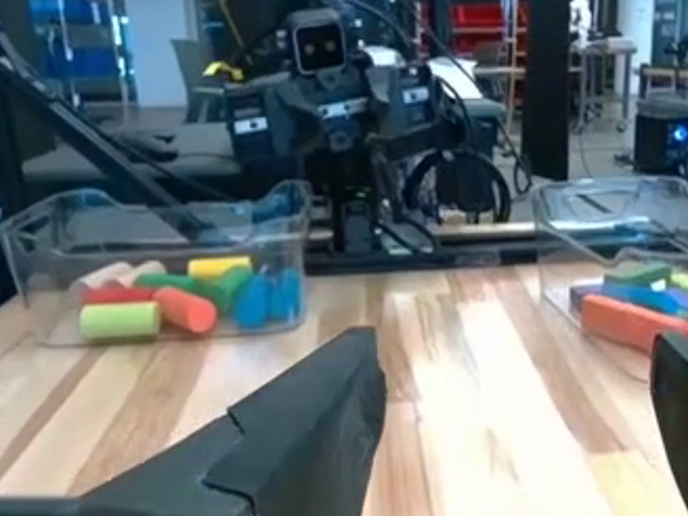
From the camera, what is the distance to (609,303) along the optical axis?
1.832 ft

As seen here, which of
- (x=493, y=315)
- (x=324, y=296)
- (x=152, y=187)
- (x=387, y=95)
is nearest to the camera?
(x=387, y=95)

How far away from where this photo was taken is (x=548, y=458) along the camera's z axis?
0.413m

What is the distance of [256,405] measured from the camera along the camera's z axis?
8.1 cm

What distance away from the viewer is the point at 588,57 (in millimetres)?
5250

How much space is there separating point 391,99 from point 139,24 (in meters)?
4.851

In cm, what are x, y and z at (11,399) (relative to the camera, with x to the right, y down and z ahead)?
(-24.0, 10.4, 54.9)

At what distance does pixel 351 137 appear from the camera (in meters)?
0.623

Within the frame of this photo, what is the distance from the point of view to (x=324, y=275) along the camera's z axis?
77.6 centimetres

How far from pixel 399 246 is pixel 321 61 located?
0.259 meters

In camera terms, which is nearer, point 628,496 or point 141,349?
point 628,496

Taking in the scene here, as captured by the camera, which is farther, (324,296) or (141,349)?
(324,296)

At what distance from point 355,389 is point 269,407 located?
0.014m

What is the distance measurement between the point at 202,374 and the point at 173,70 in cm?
485.8

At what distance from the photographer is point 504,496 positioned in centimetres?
38.3

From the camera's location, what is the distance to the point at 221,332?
635mm

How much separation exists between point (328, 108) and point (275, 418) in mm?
548

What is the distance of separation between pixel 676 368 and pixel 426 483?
0.334 meters

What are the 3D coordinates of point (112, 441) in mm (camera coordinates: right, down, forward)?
(-149, 121, 481)

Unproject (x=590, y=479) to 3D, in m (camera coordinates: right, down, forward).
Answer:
(0.146, 0.132, 0.388)

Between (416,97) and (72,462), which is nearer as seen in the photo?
(72,462)

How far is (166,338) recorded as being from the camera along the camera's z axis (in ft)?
2.090

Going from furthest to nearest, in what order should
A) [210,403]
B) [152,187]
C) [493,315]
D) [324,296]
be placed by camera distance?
[152,187] > [324,296] > [493,315] > [210,403]
